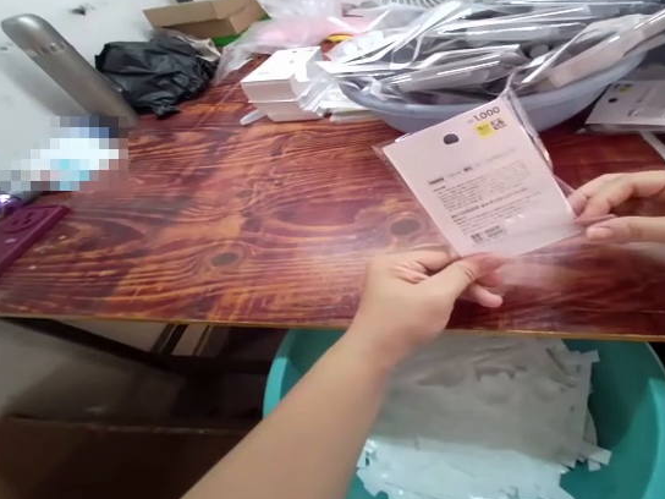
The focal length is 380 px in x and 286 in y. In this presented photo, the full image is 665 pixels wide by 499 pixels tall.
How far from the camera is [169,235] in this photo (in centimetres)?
48.4

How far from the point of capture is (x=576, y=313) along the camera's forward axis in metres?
0.27

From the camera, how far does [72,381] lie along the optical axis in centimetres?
82.7

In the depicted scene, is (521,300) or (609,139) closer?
(521,300)

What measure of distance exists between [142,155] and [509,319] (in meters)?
0.65

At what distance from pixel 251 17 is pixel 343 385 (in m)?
0.97

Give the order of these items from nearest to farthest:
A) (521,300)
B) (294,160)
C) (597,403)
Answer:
(521,300)
(597,403)
(294,160)

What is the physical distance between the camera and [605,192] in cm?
22.4

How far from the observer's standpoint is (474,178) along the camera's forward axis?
9.16 inches

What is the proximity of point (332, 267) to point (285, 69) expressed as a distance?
1.399 feet

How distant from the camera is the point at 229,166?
55.5 cm

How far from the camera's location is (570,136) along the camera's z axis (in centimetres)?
38.0

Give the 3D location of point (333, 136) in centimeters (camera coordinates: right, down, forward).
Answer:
(0.1, -21.6, 53.3)

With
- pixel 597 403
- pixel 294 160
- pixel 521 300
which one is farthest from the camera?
pixel 294 160

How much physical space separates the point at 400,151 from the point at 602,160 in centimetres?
26.3

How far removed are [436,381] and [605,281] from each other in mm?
209

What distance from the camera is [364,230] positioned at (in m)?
0.39

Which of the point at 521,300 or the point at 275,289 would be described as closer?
the point at 521,300

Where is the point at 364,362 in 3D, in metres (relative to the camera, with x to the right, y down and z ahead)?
(0.022, 0.091, 0.258)

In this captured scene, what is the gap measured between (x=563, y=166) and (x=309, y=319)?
1.054ft

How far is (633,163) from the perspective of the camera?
0.33 meters

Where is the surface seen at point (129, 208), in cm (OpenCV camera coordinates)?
(-26.9, -7.7, 55.4)
